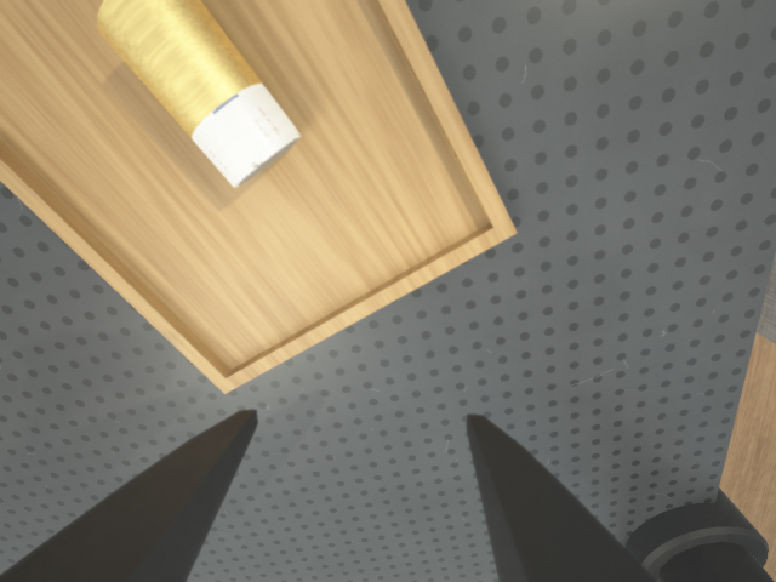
How much more forward travel do the fingers need to be level with the tray seen at x=274, y=235? Use a full sentence. The approach-axis offset between the TCP and the tray seen at x=274, y=235 is 8.0 centimeters.
What advance is still needed to bring the fingertips level with the surface at x=346, y=233? Use a full sentence. To be level with the surface at x=346, y=233, the gripper must still advance 8.1 centimeters.
vertical offset, wrist-cam image, gripper line to the battery seen at x=200, y=81
Use a full sentence. In the gripper frame, the vertical correction needed to align with the battery seen at x=200, y=81 is 9.8 centimeters up.
With a tolerance of 3 centimeters, is the gripper pointed at the tray seen at x=274, y=235? Write 1 for yes and 0 for no. 0
What depth does the camera see the battery seen at x=200, y=81 at? Use a full sentence. In this image, the depth of the battery seen at x=200, y=81 is roughly 12.0 centimeters.
For a straight-on approach to the surface at x=346, y=233, what lateral and vertical repositioning does the gripper need first? Use a full sentence. The end effector points straight at the surface at x=346, y=233 after shifting 1.4 centimeters left and 4.2 centimeters up.
